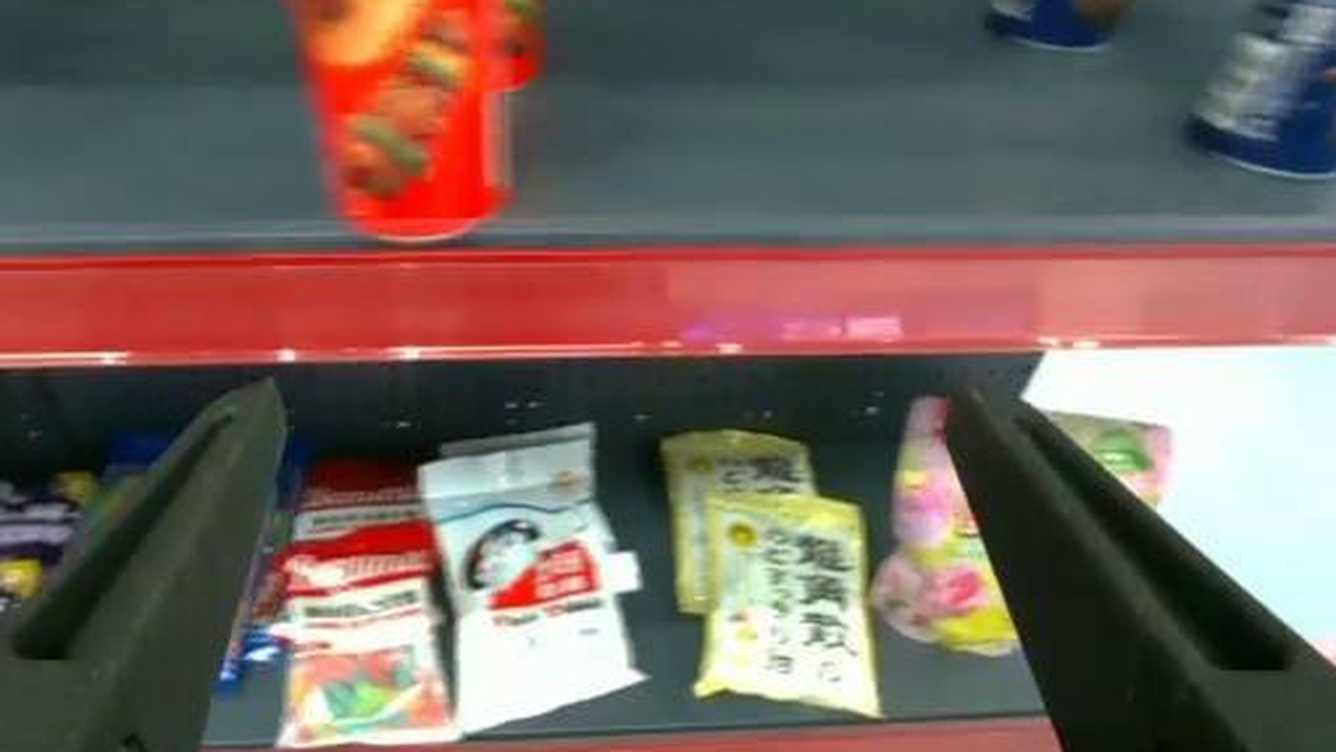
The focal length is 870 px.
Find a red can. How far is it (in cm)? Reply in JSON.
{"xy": [398, 22], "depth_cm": 26.4}
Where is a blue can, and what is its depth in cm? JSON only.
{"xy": [1053, 22], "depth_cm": 46.7}
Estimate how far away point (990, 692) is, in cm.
66.8
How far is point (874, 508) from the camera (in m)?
0.783
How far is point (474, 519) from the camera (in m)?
0.707
